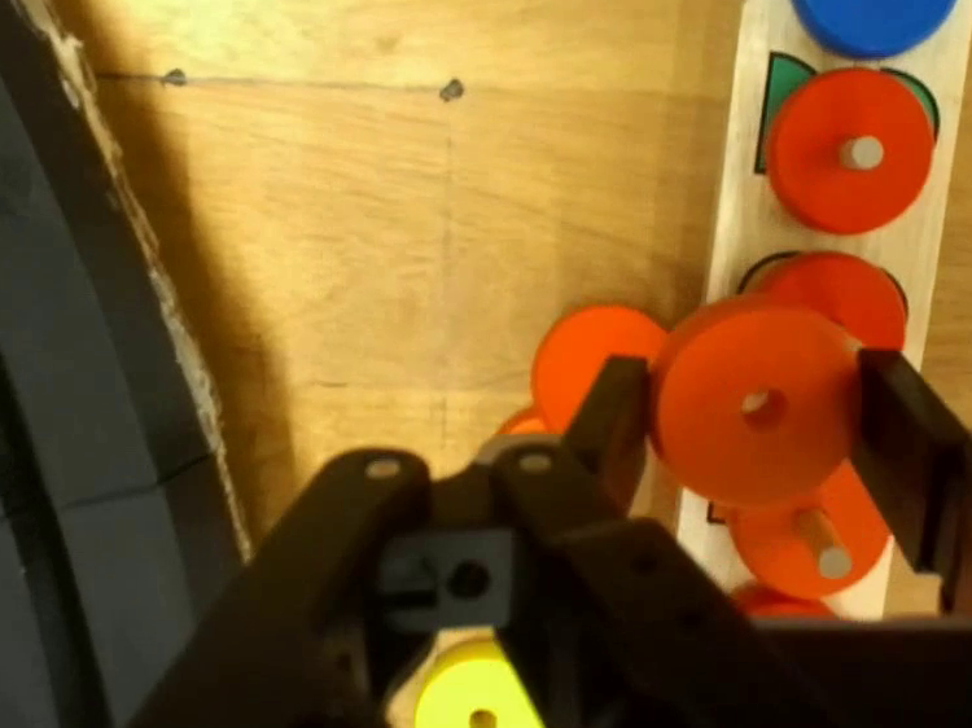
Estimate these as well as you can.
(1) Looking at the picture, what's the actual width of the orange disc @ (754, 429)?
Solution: About 3.4 centimeters
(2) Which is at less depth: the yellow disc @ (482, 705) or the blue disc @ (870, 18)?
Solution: The blue disc
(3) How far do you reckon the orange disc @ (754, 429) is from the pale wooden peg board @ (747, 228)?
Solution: About 7.7 centimeters
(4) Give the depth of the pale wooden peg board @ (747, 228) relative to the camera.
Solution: About 22.5 centimeters
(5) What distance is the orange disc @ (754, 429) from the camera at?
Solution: About 15.8 centimeters
